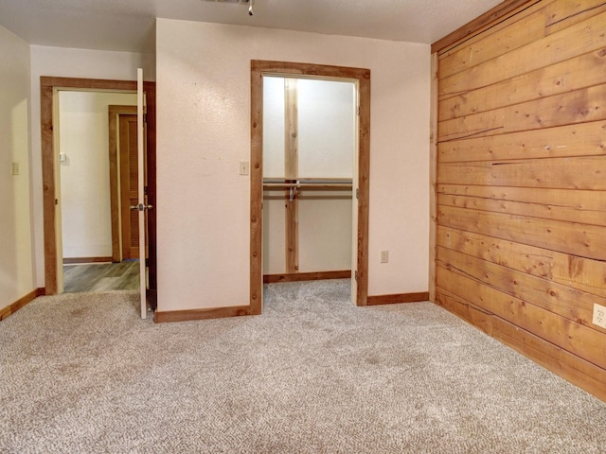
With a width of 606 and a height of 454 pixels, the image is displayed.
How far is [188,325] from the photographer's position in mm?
3070

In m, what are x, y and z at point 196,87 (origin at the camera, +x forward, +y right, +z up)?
(3.08, -0.79, 1.04)

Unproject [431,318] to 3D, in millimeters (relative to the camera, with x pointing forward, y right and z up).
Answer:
(3234, 998, -711)

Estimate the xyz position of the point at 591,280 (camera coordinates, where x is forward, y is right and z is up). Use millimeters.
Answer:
(2107, 1462, -271)

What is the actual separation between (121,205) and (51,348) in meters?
3.16

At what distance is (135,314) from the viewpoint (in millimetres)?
3318

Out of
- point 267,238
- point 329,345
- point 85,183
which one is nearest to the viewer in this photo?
point 329,345

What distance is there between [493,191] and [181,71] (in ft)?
7.79

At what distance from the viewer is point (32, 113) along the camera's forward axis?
3697 mm

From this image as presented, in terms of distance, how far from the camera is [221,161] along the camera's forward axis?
318 centimetres

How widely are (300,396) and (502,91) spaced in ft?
7.43

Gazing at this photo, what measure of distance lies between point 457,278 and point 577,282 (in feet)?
3.66

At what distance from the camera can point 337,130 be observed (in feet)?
14.9

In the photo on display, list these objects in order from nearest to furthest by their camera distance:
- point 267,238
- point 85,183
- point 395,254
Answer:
1. point 395,254
2. point 267,238
3. point 85,183

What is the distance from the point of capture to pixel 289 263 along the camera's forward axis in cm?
449

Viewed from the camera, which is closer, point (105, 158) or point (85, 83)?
point (85, 83)

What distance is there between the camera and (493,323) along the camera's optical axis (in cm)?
283

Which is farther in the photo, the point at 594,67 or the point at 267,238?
the point at 267,238

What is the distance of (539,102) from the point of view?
241 centimetres

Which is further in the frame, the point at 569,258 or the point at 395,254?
the point at 395,254

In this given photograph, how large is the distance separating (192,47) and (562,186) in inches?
103

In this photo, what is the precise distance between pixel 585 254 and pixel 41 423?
8.86 ft

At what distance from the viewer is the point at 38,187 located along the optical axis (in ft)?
12.4
